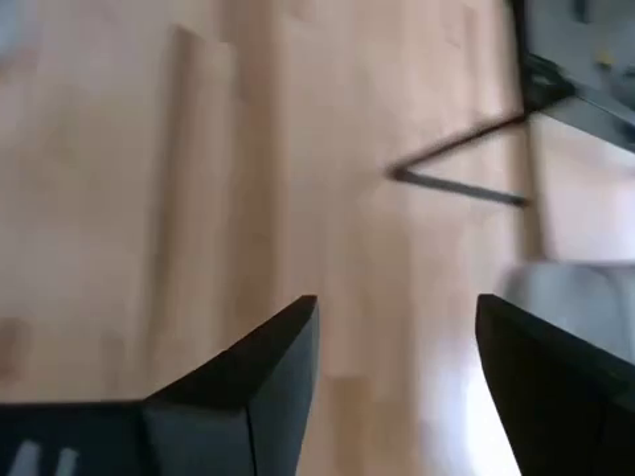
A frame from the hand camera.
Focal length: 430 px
Euclidean the spot at pixel column 77, row 347–the spot at pixel column 381, row 452 (mm) = 228
Euclidean the spot at pixel column 422, row 167–the spot at pixel column 430, row 407 (mm) = 222
Euclidean the spot at pixel column 234, row 246–the spot at pixel column 438, row 97 (mm) = 276
distant one of the spot at pixel column 234, row 246, the spot at pixel column 389, row 210 = spot at pixel column 389, row 210
distance from camera to the spot at pixel column 430, row 407 (mm) = 363
closest between the spot at pixel column 381, row 452 and the spot at pixel column 422, row 167 = spot at pixel column 381, row 452
